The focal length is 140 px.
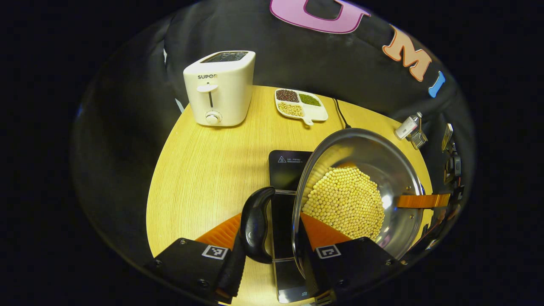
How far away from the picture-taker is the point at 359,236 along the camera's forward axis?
0.461ft

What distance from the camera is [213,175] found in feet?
0.712

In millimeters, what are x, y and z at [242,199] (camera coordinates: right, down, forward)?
(-46, 80, 205)

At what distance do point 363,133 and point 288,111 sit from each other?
21.4cm

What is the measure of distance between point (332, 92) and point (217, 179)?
49.2cm

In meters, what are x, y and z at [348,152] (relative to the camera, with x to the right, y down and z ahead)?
(0.121, -0.005, 0.190)

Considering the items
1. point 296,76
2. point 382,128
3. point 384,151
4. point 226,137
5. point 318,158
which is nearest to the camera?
point 318,158

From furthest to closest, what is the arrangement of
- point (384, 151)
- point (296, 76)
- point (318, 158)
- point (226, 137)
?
point (296, 76) > point (226, 137) > point (384, 151) > point (318, 158)

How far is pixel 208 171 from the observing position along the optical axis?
21.9cm

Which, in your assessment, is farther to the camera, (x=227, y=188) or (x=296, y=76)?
(x=296, y=76)

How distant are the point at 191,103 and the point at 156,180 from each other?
17.9 cm

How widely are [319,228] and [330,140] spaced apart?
107 millimetres

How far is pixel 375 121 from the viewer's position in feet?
1.419

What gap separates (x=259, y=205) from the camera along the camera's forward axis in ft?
0.372

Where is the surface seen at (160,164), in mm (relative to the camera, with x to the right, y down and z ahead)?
(-215, 19, 199)

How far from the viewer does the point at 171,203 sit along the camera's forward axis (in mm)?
170

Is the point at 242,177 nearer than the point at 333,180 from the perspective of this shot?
No

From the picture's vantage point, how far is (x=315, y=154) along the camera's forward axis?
0.133m

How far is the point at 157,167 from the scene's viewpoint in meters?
0.193

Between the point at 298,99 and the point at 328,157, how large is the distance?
277mm

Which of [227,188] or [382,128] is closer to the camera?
[227,188]

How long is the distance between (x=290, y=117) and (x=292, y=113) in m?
0.015

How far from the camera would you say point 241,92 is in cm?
21.5
